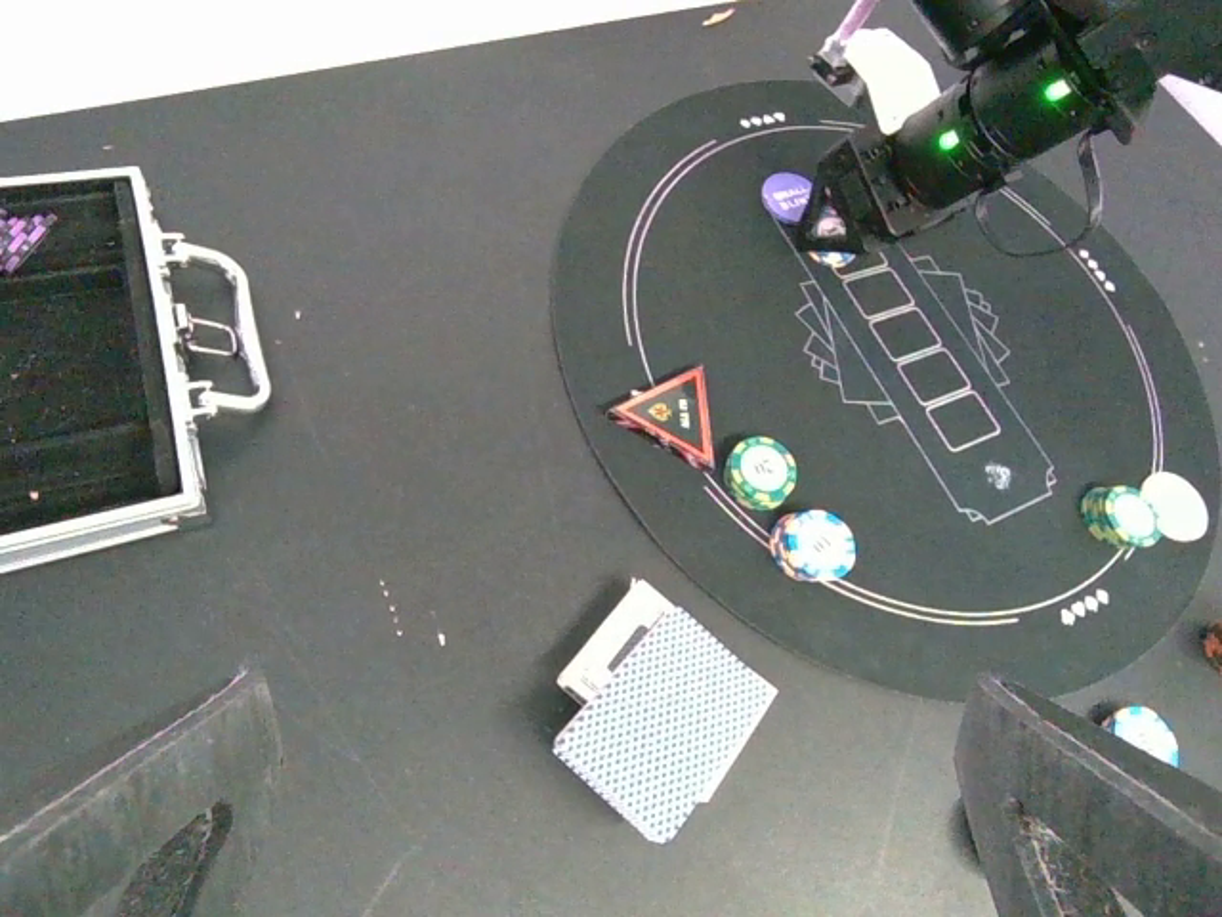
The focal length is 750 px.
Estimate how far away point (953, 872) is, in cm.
37.4
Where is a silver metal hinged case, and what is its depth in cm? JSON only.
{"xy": [104, 405], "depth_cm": 37.4}
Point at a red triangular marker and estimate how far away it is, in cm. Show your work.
Pixel: (669, 411)
Opposite edges: (627, 427), (708, 417)
Apparent size = sqrt((708 - 627)^2 + (427 - 417)^2) = 82 px
Real size ≈ 4.8 cm
Distance = focal length * real size / apparent size = 750 * 4.8 / 82 = 43.9 cm
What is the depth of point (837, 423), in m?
0.47
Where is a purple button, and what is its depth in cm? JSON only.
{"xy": [787, 191], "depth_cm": 54.5}
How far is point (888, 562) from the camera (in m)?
0.44
